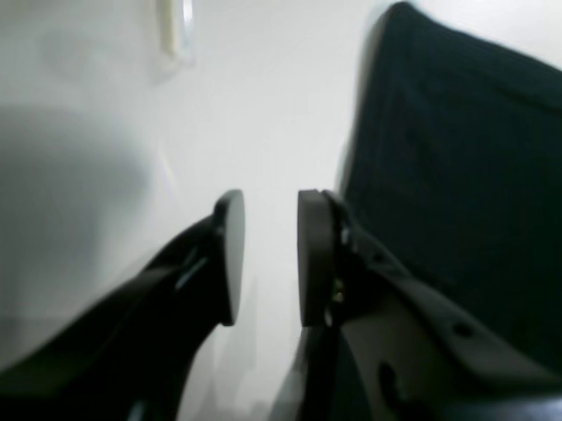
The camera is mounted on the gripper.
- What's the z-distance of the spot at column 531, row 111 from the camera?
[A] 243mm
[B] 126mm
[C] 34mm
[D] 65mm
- [A] 243mm
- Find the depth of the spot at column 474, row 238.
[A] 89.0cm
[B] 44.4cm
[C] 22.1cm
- [C] 22.1cm
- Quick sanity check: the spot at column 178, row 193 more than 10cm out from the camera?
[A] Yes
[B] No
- [A] Yes
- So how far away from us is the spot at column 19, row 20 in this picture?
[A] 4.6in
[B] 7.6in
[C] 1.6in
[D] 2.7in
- [B] 7.6in
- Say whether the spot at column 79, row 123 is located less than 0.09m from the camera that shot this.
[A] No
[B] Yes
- [A] No
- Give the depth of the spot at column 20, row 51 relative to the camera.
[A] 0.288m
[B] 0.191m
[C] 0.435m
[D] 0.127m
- [B] 0.191m
